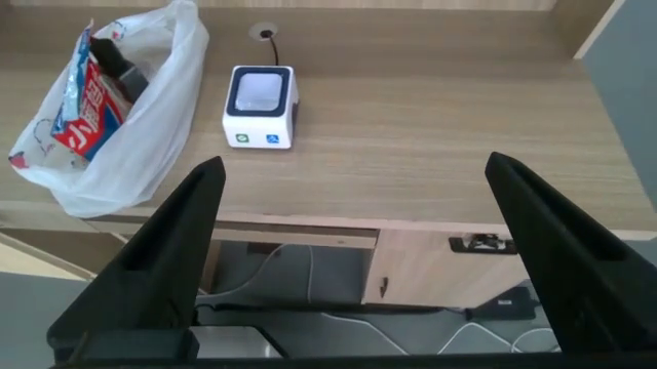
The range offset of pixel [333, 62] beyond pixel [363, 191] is 14.1cm.
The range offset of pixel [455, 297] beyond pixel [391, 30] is 20.7cm.
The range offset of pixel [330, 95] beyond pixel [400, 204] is 10.7cm.
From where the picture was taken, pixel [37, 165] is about 40.6cm away.
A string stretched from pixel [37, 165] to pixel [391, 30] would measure 60.1cm.
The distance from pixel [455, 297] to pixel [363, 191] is 55.7cm.
